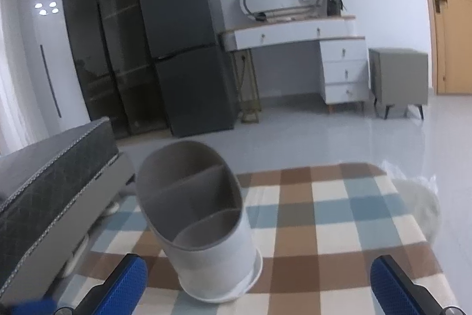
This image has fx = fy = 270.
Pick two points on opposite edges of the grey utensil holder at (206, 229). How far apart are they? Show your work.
True size ≈ 20.5 cm
Edges: (162, 146), (243, 294)
Size in pixels = √((243 - 162)² + (294 - 146)²) = 169 px
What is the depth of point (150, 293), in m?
0.333
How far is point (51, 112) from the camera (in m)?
1.973
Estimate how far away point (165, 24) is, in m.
1.518
